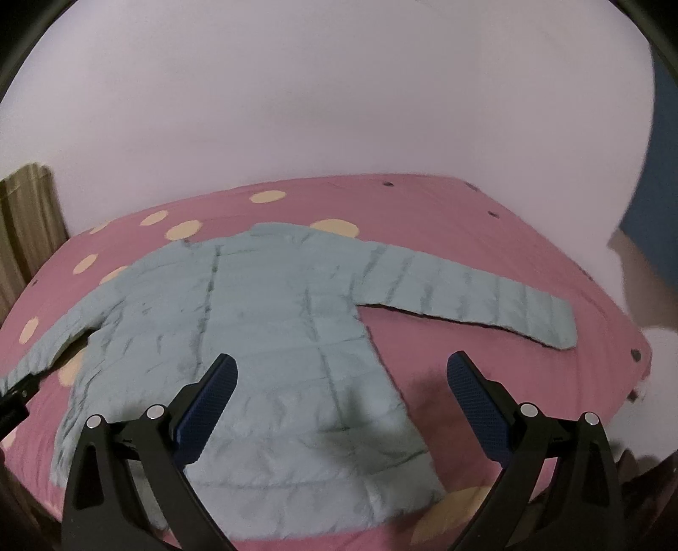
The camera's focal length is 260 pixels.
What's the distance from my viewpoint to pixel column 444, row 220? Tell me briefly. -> About 0.566 meters from the camera.
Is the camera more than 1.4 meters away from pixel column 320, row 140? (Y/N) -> N
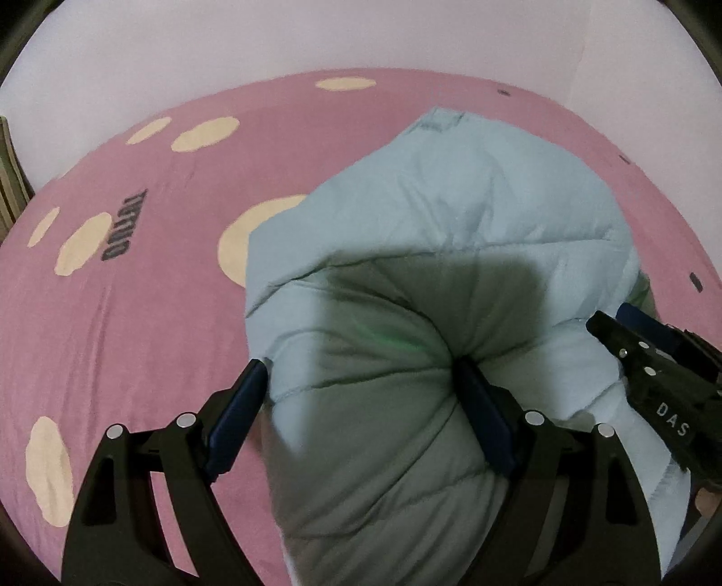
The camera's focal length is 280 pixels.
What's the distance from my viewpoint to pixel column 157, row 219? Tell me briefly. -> About 0.206 meters from the camera.
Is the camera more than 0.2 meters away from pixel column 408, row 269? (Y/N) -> N
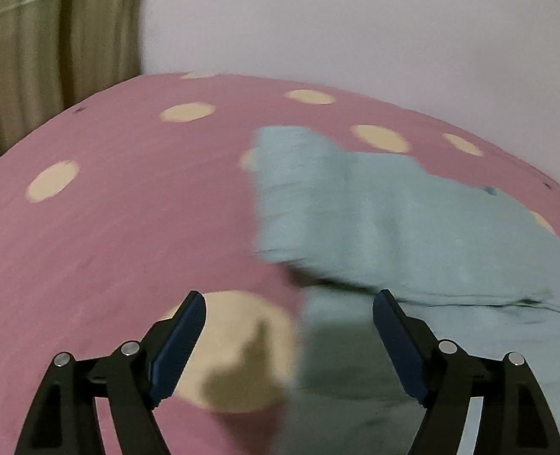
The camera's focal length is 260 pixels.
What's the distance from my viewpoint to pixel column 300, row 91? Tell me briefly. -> About 0.583 meters from the camera.
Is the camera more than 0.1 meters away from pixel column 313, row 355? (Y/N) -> Y
